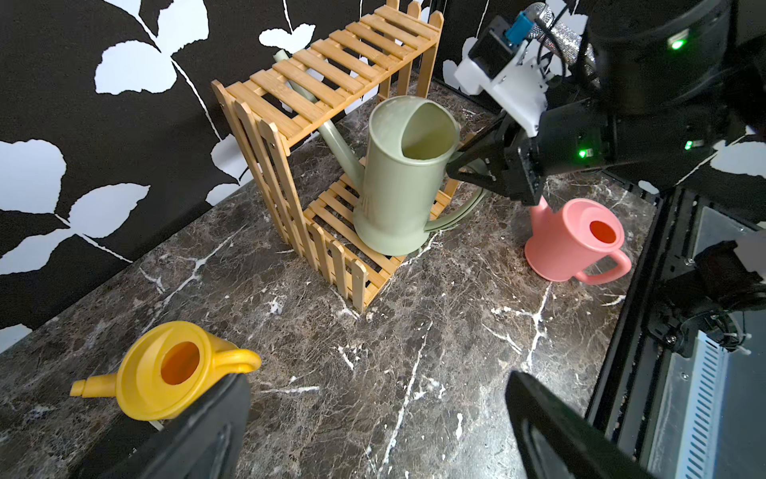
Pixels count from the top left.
<question>From the camera's view, which way should the gripper move to reach the pink watering can near (578, 235): right or left?</question>
<answer>right</answer>
<question>Suppose each object is pasted where the other one was. Is the pink watering can near (578, 235) now to the left or right of the yellow watering can near (176, 360)?</question>
<answer>left</answer>
<question>Would at least one of these be false in the camera view: 'the yellow watering can near (176, 360) is right of the gripper', 'the gripper is left of the yellow watering can near (176, 360)'?</question>
<answer>yes</answer>
